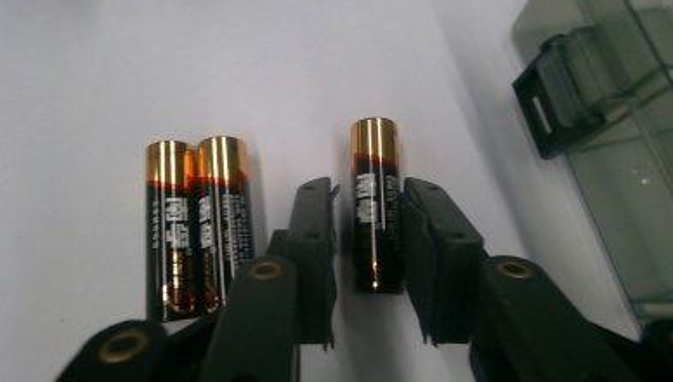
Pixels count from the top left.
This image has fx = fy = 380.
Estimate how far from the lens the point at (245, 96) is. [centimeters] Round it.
roughly 12 cm
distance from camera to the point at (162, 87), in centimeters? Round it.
roughly 13 cm
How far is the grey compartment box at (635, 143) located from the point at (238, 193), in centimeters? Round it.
roughly 10 cm
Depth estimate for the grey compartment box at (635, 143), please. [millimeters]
roughly 89 mm
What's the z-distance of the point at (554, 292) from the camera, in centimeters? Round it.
roughly 6 cm
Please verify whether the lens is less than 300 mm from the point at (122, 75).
yes
